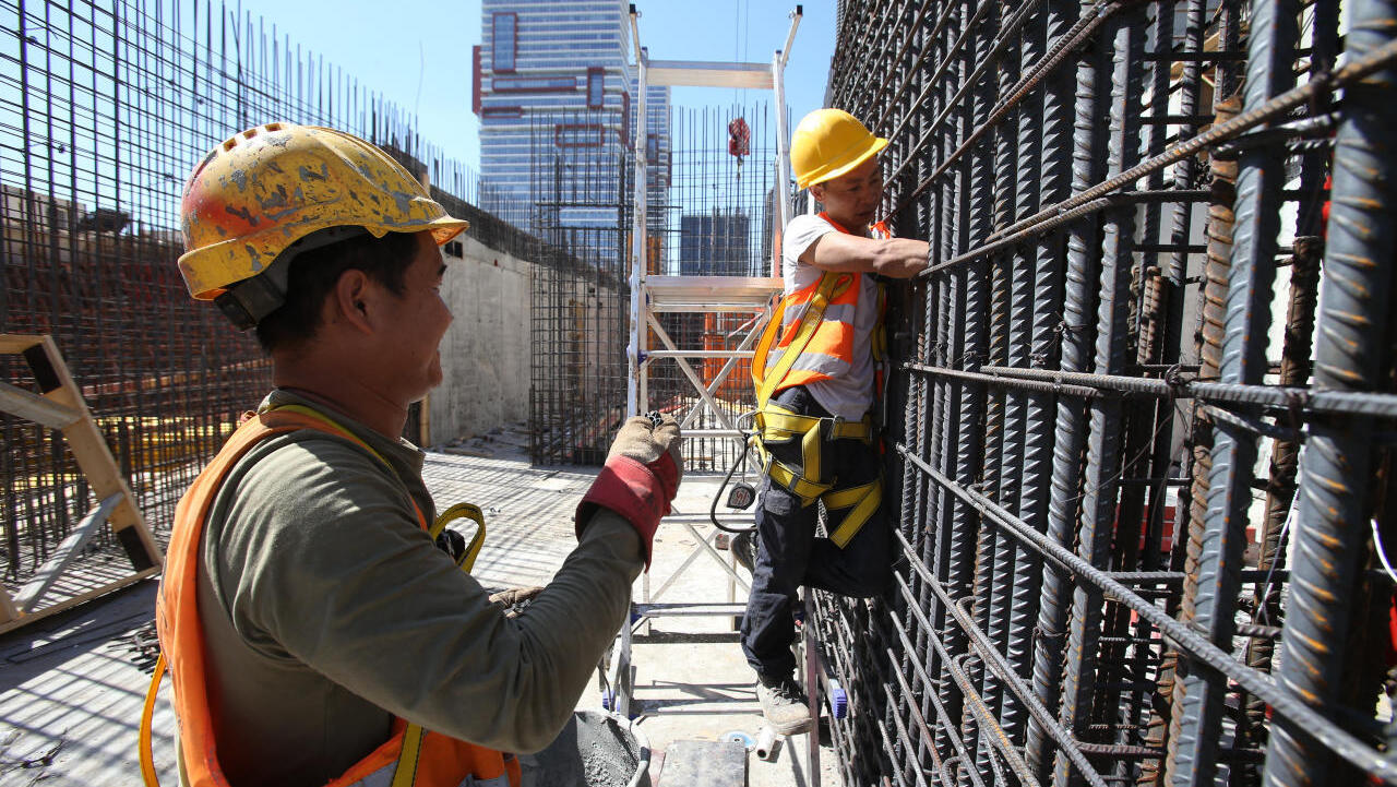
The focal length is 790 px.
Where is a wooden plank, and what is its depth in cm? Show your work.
Location: (99, 462)
Edges: (44, 338), (150, 565)
Span in pixels = sqrt((150 - 44)^2 + (565 - 338)^2) = 251 px
Real span ≈ 112.0 cm
Depth = focal length * real span / span in pixels = 790 * 112.0 / 251 = 352.5 cm
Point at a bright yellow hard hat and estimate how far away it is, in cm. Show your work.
Location: (290, 202)
Edges: (182, 221), (414, 179)
Span in pixels = sqrt((414 - 182)^2 + (221 - 179)^2) = 236 px
Real span ≈ 27.7 cm
Depth = focal length * real span / span in pixels = 790 * 27.7 / 236 = 92.7 cm
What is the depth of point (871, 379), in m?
1.71
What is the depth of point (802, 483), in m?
1.62
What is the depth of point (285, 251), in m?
0.92
